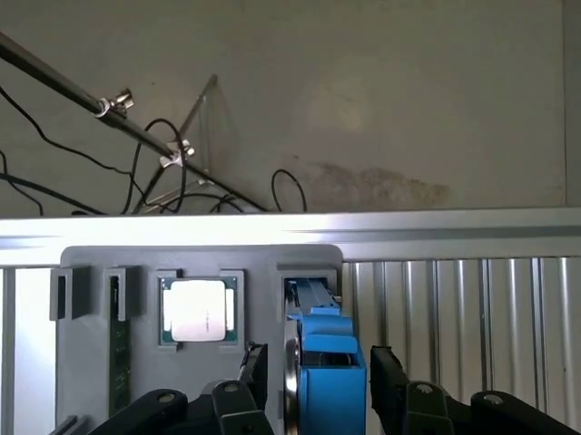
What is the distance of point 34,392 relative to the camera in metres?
0.263

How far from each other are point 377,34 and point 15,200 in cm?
126.8

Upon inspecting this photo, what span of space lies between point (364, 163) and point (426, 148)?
20.4 centimetres

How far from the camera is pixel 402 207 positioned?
3.661 ft

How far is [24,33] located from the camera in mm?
1141

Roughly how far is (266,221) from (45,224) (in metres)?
0.167

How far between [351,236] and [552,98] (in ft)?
4.084

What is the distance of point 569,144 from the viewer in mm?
1115

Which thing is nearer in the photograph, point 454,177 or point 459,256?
point 459,256

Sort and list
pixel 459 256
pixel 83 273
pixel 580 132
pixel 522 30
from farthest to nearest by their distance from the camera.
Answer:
pixel 522 30
pixel 580 132
pixel 459 256
pixel 83 273

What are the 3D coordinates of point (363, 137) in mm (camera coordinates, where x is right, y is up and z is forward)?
(232, 267, 1125)

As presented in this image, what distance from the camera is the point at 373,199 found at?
111.7cm

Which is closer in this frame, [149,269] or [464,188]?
[149,269]

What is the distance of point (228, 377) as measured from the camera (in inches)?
10.13

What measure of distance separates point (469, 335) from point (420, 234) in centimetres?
8.6

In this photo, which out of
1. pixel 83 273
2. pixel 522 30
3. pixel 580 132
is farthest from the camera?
pixel 522 30

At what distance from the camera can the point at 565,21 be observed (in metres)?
1.149

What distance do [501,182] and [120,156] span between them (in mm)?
1207

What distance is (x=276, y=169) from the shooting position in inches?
43.74

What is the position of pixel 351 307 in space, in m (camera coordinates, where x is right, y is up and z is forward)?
(0.046, -0.065, 0.268)

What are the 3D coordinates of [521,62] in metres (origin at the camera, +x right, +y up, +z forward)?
(0.750, 0.515, 1.143)

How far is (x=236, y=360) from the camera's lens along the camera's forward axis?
10.14 inches

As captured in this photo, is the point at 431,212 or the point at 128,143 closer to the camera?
the point at 431,212
